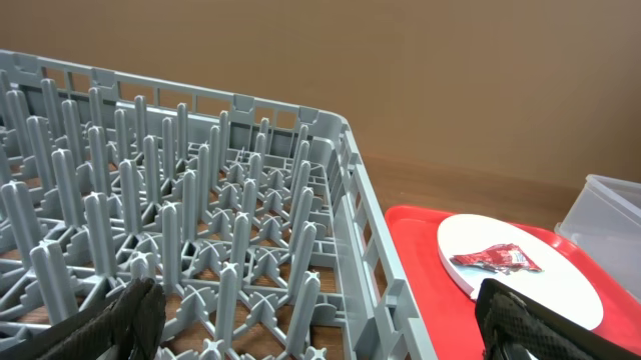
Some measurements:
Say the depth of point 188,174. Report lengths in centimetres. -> roughly 27.7cm
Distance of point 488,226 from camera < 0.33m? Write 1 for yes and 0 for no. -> 0
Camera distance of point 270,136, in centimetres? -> roughly 47.7cm
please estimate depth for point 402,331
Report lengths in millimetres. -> roughly 190mm
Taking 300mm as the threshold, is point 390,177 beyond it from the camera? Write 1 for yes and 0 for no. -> 1
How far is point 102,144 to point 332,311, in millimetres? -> roughly 270mm
